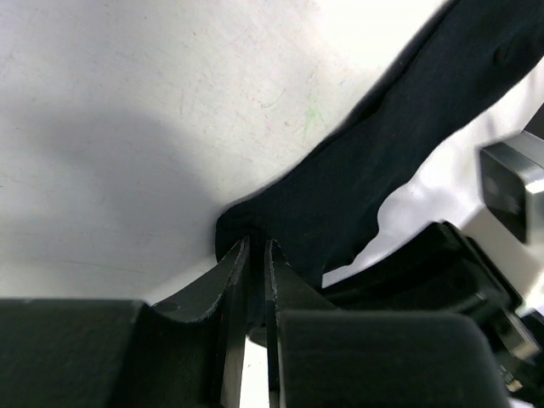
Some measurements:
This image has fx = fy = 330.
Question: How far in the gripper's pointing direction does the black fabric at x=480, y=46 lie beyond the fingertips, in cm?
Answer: 9.8

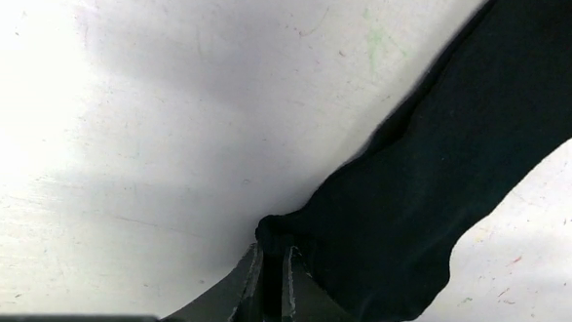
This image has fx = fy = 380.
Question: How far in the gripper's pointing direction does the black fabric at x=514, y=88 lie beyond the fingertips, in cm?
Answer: 5.6

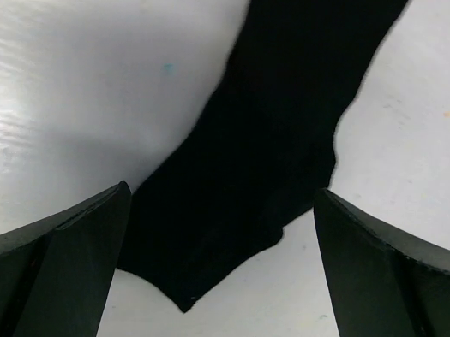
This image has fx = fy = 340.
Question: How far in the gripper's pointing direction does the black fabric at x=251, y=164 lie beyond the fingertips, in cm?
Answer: 3.7

